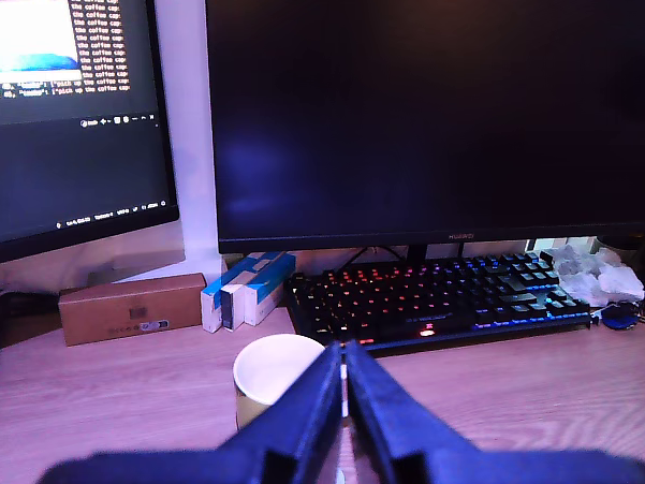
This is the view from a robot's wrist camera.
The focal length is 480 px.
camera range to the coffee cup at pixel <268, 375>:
42 centimeters
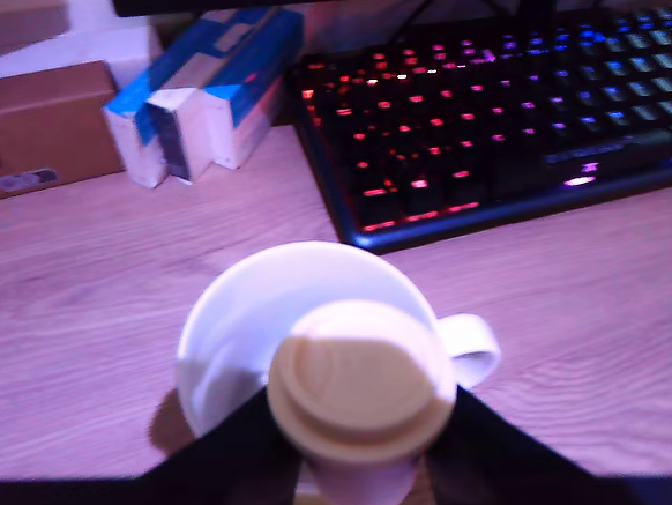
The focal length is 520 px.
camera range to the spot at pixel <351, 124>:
28 centimeters
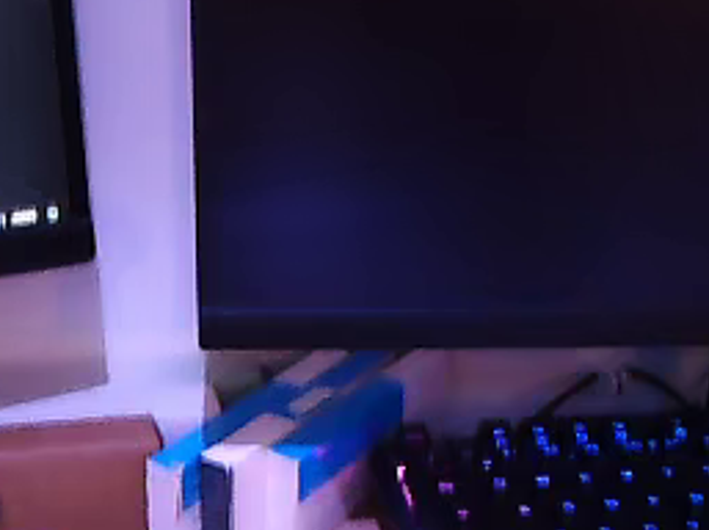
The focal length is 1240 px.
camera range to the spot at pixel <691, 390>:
64 centimeters
